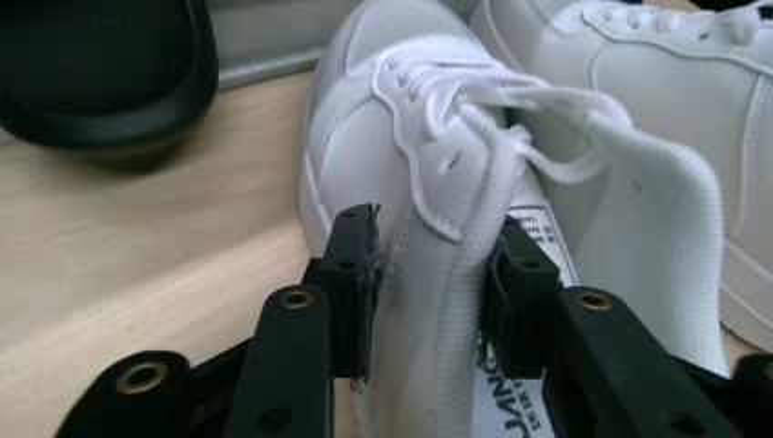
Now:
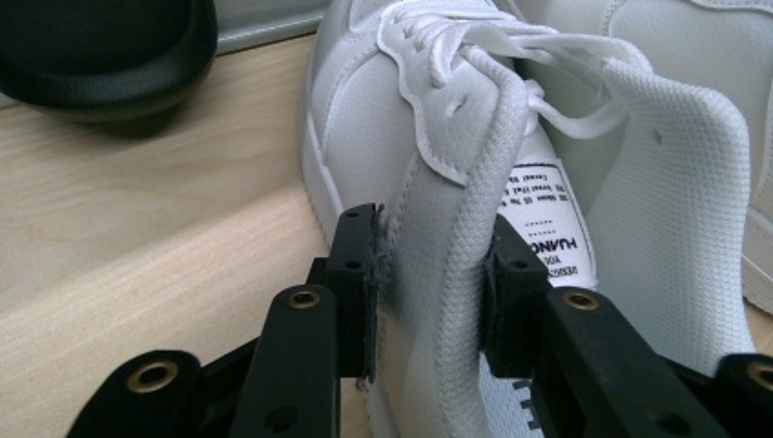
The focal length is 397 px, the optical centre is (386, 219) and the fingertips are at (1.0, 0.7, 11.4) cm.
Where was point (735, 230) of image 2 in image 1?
[713, 276]
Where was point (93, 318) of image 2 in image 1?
[88, 355]
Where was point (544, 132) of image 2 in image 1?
[532, 174]
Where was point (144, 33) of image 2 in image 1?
[148, 75]
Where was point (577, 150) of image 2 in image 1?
[563, 194]
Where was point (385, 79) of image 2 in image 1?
[380, 123]
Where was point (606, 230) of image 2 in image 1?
[592, 271]
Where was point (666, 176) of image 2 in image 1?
[647, 222]
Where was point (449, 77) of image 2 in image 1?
[442, 131]
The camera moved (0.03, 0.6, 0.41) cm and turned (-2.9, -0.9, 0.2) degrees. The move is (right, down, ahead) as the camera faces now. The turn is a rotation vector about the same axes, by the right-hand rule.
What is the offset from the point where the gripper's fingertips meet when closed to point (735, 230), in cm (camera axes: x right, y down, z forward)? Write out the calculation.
In image 1: (713, 276)
Lens distortion: small
Corrected for the turn = (713, 276) rotated by (2.9, 0.9, -0.2) degrees = (722, 255)
Parallax in y = 255 − 230 = 25 px
Pixels from centre = 255 − 219 = 36 px
Depth = (focal length × move down − pixels from centre × move ahead) ÷ parallax = (397 × 0.6 − 36 × 0.41) ÷ 25 = (238.2 − 14.76) ÷ 25 = 223.44 ÷ 25 = 8.9 cm
Right of the camera = (x − centre x) × depth ÷ focal length = (735 − 386) × 8.9 ÷ 397 = 7.8 cm
Down from the camera = (y − centre y) × depth ÷ focal length = (230 − 219) × 8.9 ÷ 397 = 0.2 cm
Offset = (right, down, depth) − fingertips = (7.8, 0.2, 8.9) − (1.0, 0.7, 11.4) = (6.8, -0.5, -2.5) cm
Between the fingers? no
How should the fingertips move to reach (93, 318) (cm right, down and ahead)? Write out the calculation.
In image 1: (88, 355)
Lens distortion: small
Corrected for the turn = (88, 355) rotated by (2.9, 0.9, -0.2) degrees = (103, 332)
Parallax in y = 332 − 318 = 14 px
Pixels from centre = 332 − 219 = 113 px
Depth = (focal length × move down − pixels from centre × move ahead) ÷ parallax = (397 × 0.6 − 113 × 0.41) ÷ 14 = (238.2 − 46.33) ÷ 14 = 191.87 ÷ 14 = 13.7 cm
Right of the camera = (x − centre x) × depth ÷ focal length = (93 − 386) × 13.7 ÷ 397 = -10.1 cm
Down from the camera = (y − centre y) × depth ÷ focal length = (318 − 219) × 13.7 ÷ 397 = 3.4 cm
Offset = (right, down, depth) − fingertips = (-10.1, 3.4, 13.7) − (1.0, 0.7, 11.4) = (-11.1, 2.7, 2.3) cm
Between the fingers? no
